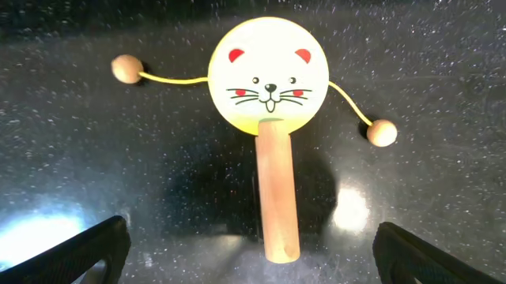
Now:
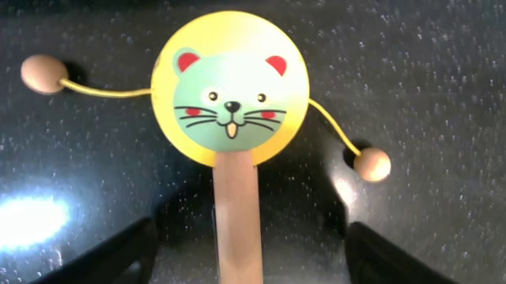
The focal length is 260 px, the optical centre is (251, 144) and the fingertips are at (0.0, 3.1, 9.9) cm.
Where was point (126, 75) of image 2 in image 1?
[185, 68]
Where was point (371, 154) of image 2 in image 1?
[381, 123]
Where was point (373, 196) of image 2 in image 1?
[384, 162]
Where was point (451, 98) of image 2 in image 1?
[442, 79]
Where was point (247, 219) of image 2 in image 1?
[284, 173]
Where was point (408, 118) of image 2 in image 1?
[409, 97]
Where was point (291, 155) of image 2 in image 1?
[315, 128]
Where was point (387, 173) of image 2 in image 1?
[394, 138]
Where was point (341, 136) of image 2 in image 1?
[355, 111]
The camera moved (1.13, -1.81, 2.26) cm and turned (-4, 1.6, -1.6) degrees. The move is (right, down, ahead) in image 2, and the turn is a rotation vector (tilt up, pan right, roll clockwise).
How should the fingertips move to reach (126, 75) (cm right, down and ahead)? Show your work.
Match in image 1: (185, 68)
Lens distortion: small
Corrected for the turn = (185, 68) rotated by (4, -1.6, 1.6) degrees = (178, 45)
Shift in x = 178 - 126 = 52 px
Pixels from centre = 178 - 251 = -73 px
Depth = (focal length · move right - pixels from centre · move ahead) / shift = (260 · 1.13 - (-73) · 2.26) / 52 = (293.8 - (-164.98)) / 52 = 458.78 / 52 = 8.8 cm
Right of the camera = (x - centre x) · depth / focal length = (126 - 251) · 8.8 / 260 = -4.2 cm
Down from the camera = (y - centre y) · depth / focal length = (75 - 144) · 8.8 / 260 = -2.3 cm
Offset = (right, down, depth) - fingertips = (-4.2, -2.3, 8.8) - (0.0, 3.1, 9.9) = (-4.2, -5.4, -1.1) cm
Would closing now pinch that exact spot? no
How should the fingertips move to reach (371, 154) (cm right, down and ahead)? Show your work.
Match in image 1: (381, 123)
Lens distortion: small
Corrected for the turn = (381, 123) rotated by (4, -1.6, 1.6) degrees = (374, 109)
Shift in y = 109 - 154 = -45 px
Pixels from centre = 109 - 144 = -35 px
Depth = (focal length · move down - pixels from centre · move ahead) / shift = (260 · (-1.81) - (-35) · 2.26) / (-45) = (-470.6 - (-79.1)) / (-45) = -391.5 / (-45) = 8.7 cm
Right of the camera = (x - centre x) · depth / focal length = (371 - 251) · 8.7 / 260 = 4.0 cm
Down from the camera = (y - centre y) · depth / focal length = (154 - 144) · 8.7 / 260 = 0.3 cm
Offset = (right, down, depth) - fingertips = (4.0, 0.3, 8.7) - (0.0, 3.1, 9.9) = (4.0, -2.8, -1.2) cm
Would closing now pinch that exact spot? no
